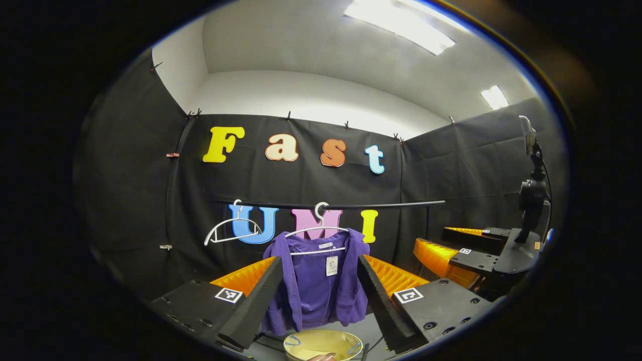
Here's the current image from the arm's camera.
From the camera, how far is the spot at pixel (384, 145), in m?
Roughly 1.335 meters from the viewpoint.

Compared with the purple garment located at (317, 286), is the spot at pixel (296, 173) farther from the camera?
Yes.

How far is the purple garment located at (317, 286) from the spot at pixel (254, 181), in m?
It comes to 0.784 meters.

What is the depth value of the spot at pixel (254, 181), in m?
Maybe 0.980 meters.

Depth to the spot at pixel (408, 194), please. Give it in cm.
That's 112.4 centimeters.

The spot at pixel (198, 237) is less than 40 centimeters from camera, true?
No.

